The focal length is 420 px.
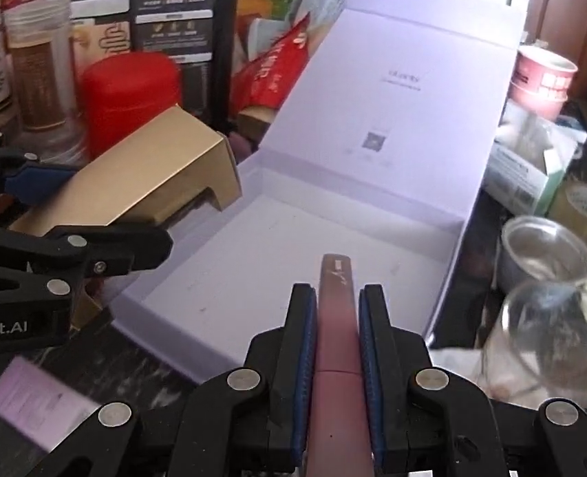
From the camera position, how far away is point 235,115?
48.4cm

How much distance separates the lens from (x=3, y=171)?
154mm

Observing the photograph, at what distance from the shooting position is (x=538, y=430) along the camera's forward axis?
6.2cm

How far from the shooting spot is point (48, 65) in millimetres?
276

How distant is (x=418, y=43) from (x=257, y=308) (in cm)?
33.4

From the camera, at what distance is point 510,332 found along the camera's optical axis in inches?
8.55

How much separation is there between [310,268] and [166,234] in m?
0.223

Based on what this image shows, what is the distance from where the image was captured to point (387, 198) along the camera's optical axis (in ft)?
1.263

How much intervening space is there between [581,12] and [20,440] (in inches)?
161.83

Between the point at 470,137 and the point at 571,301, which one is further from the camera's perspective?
the point at 470,137

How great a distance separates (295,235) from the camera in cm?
41.4

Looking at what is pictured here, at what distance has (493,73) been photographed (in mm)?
394

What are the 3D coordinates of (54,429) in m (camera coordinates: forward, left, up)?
(0.231, 0.161, -0.132)

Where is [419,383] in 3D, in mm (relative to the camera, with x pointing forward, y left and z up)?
(76, -23, -28)

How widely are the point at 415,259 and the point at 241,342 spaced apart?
0.185 m

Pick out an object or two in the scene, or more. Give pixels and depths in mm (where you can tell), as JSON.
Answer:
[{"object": "lilac box", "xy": [277, 251], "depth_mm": 396}, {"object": "slim pink tube", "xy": [336, 375], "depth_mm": 95}, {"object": "metal bowl", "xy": [542, 258], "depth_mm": 379}, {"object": "glass mug", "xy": [552, 354]}]

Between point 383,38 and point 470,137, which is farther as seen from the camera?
point 383,38

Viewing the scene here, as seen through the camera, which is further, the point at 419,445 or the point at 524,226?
the point at 524,226
